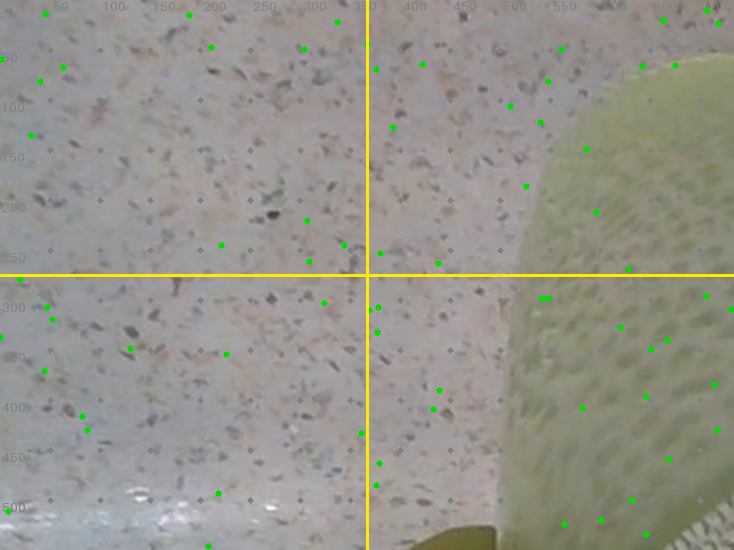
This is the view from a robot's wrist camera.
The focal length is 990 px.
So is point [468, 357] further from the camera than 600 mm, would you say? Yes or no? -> No.
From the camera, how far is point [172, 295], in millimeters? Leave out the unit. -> 239
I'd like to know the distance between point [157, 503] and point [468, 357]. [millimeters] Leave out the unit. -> 84
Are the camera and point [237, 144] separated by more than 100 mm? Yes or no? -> Yes.
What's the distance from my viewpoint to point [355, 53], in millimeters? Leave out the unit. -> 224
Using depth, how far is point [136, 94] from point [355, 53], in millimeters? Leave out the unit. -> 49
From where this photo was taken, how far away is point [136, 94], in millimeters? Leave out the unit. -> 227
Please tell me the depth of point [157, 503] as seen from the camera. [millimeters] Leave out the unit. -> 254
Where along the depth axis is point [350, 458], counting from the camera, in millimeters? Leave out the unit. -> 251
